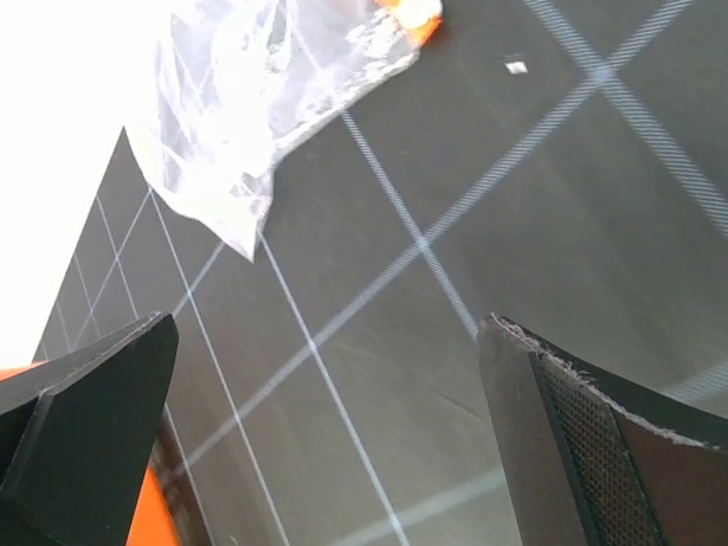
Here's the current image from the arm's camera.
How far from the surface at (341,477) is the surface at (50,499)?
25.4 cm.
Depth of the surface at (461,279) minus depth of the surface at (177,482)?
-21.9 cm.
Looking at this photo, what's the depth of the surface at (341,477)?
32.1 cm.
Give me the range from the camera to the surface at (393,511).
29.3 cm.
